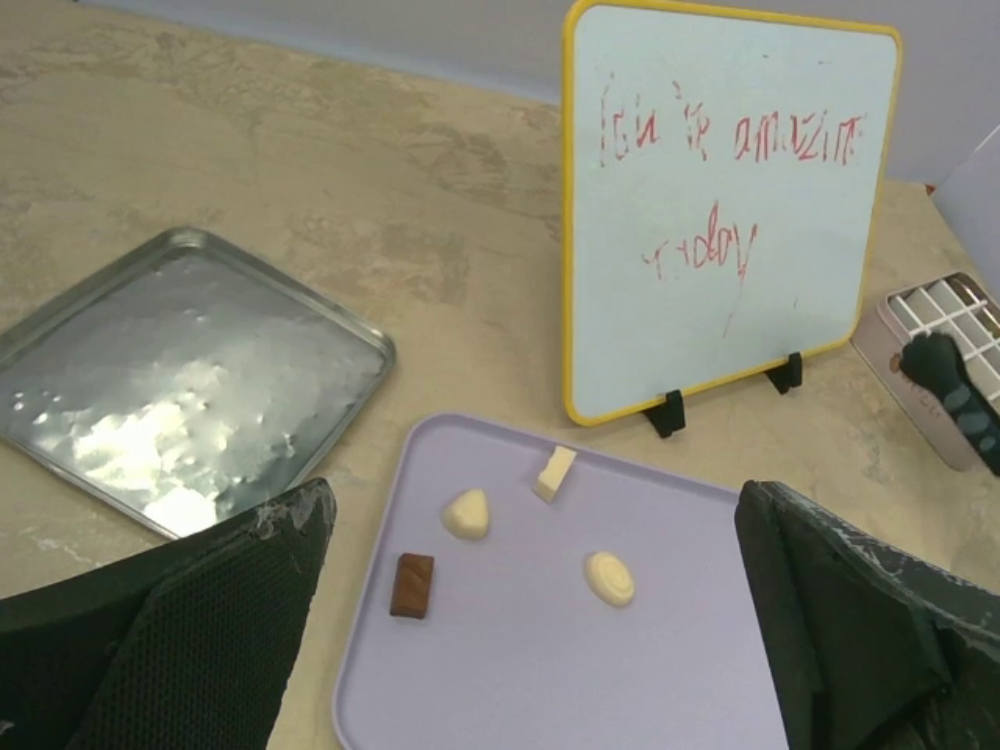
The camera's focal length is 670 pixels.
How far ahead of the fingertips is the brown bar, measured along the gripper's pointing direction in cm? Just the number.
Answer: 9.0
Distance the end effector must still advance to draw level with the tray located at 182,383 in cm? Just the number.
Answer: 20.0
